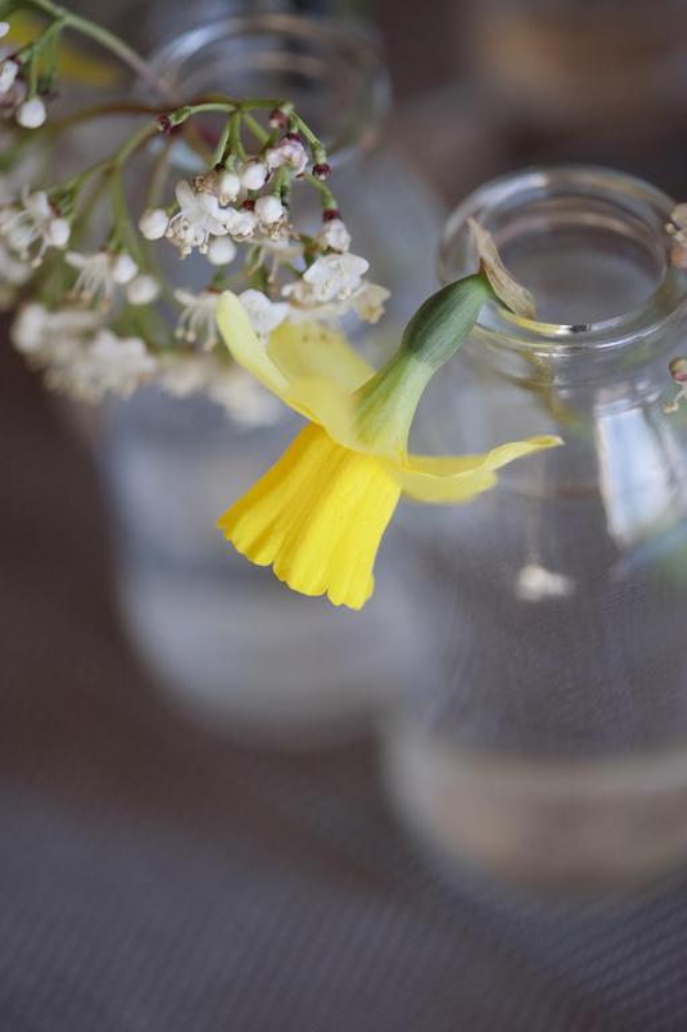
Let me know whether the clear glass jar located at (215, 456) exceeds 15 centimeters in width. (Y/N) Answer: N.
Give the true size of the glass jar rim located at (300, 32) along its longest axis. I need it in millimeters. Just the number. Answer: 39
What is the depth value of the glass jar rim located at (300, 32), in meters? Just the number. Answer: 0.350
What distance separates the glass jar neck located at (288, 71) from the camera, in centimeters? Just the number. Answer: 36.2
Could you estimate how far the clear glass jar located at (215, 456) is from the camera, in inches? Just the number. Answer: 16.2
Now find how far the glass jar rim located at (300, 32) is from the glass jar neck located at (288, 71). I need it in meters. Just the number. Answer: 0.013
